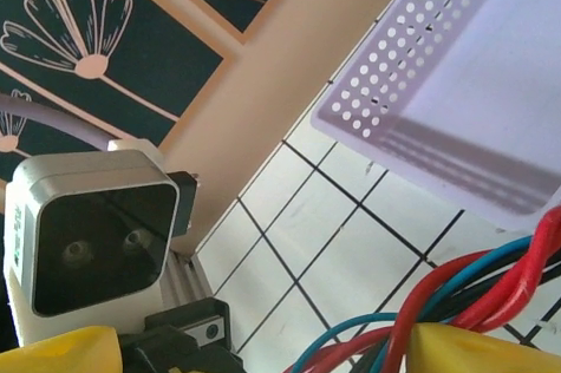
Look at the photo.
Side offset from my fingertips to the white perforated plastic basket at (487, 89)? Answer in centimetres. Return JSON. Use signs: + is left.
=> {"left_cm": -20.1}
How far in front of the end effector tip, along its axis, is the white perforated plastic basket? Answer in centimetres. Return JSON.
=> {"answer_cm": 33.1}
